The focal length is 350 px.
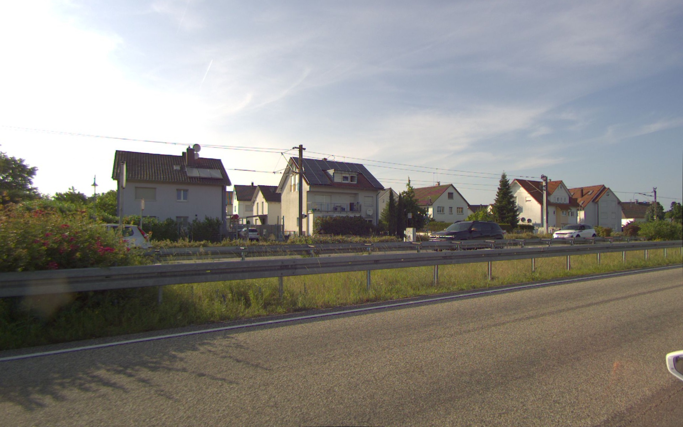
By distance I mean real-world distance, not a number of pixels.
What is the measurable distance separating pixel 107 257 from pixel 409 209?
146 feet

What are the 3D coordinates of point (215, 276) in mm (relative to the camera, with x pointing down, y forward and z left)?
(934, 5619, 2068)

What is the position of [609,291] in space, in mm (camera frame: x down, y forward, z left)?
(1526, 7355, -5566)

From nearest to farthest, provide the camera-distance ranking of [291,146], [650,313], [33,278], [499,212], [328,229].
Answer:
[33,278]
[650,313]
[291,146]
[328,229]
[499,212]

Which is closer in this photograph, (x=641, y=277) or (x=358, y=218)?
(x=641, y=277)

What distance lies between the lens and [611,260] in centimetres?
1223

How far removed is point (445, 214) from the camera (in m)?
69.4

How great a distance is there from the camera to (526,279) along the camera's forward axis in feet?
28.3

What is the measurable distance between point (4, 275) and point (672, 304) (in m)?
10.4

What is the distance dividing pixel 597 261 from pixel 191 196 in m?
35.9

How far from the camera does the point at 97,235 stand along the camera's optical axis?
18.4 ft

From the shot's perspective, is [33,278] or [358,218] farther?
[358,218]

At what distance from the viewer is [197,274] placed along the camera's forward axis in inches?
213

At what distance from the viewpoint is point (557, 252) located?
10.7m

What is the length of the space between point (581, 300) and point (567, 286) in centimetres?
144

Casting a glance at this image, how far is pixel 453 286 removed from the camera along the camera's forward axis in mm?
7801

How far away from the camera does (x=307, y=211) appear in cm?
4519

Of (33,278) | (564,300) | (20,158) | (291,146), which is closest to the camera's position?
(33,278)

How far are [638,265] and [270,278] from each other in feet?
40.1

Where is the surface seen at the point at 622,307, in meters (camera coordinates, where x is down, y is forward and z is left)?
(1.51, 6.02, -4.78)

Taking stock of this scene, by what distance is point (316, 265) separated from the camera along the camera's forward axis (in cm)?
654

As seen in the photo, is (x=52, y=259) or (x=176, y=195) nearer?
(x=52, y=259)

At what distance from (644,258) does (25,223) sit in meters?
18.2
